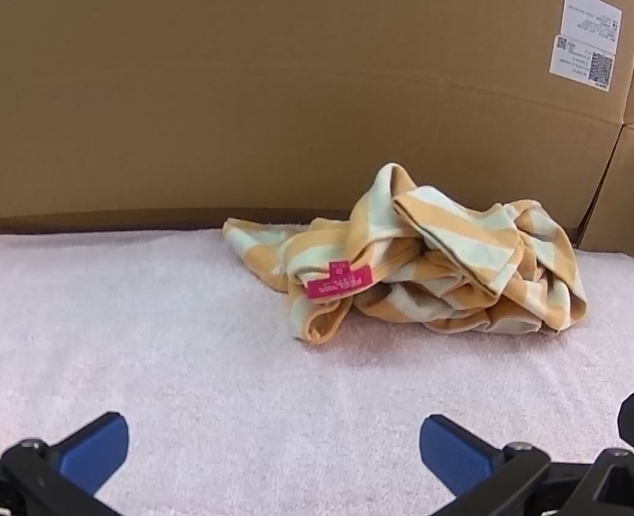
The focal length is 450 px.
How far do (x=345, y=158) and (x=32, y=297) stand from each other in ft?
0.980

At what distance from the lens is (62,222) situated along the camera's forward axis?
0.411 metres

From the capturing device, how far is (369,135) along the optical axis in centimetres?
39.0

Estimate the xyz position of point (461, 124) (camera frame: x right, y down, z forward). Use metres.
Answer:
(0.132, -0.122, 0.386)

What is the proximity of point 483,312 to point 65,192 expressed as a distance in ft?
1.279

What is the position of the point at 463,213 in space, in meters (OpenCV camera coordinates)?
(0.106, -0.033, 0.317)

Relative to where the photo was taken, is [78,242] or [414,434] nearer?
[414,434]

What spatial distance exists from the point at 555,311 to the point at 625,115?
253 mm

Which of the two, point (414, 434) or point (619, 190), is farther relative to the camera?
point (619, 190)

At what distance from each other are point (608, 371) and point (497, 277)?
13.1 cm

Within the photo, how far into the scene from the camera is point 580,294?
1.081 feet

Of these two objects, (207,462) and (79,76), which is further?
(79,76)

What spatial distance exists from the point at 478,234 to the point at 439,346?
0.082 m

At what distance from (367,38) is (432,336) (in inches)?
9.37

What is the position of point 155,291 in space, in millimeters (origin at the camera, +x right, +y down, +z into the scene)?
(-126, 25, 338)

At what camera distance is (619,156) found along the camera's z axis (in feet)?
1.345

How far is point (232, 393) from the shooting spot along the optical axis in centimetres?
25.4

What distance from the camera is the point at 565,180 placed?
427 millimetres

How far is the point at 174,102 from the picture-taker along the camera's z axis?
357 mm

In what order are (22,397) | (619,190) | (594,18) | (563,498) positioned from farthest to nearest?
(619,190)
(594,18)
(22,397)
(563,498)

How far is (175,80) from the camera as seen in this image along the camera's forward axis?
34.6 cm

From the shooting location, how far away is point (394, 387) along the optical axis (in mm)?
267

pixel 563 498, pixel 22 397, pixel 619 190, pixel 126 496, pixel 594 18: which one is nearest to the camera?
pixel 563 498
